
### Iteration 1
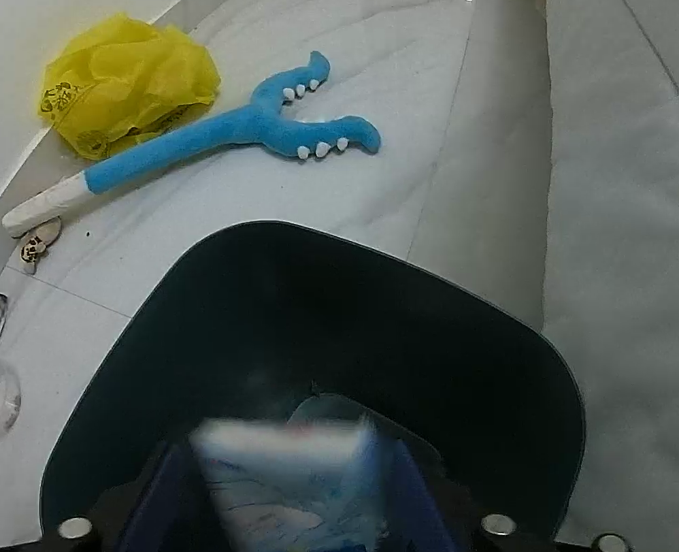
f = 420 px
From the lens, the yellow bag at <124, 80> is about 60 centimeters away.
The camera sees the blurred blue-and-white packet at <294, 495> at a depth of 9 centimeters.
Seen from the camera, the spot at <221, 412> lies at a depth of 31 centimeters.

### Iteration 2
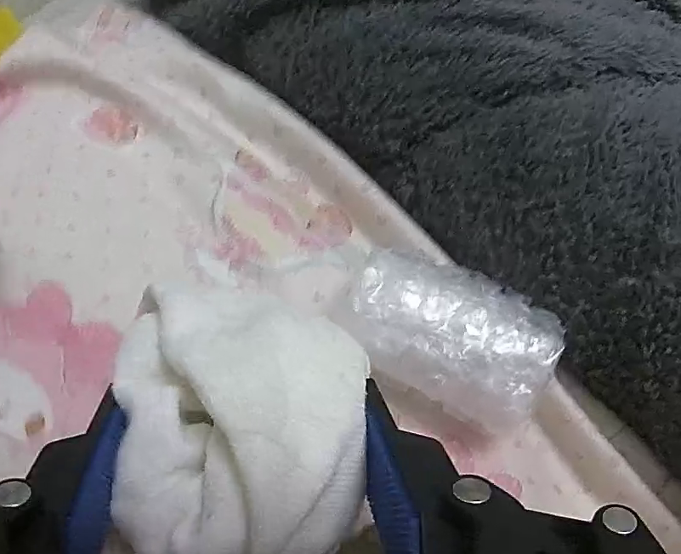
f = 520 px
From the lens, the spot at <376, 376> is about 15 centimeters away.
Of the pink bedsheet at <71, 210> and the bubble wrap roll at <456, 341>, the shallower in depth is the bubble wrap roll.
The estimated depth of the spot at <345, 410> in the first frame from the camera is 42 centimeters.
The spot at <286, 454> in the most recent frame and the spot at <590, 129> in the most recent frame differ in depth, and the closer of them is the spot at <286, 454> in the most recent frame.
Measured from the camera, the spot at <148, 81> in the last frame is 20 centimeters away.
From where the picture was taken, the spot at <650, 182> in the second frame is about 13 centimeters away.
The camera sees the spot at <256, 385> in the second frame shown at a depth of 10 centimeters.
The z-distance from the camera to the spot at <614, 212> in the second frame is 14 centimeters.
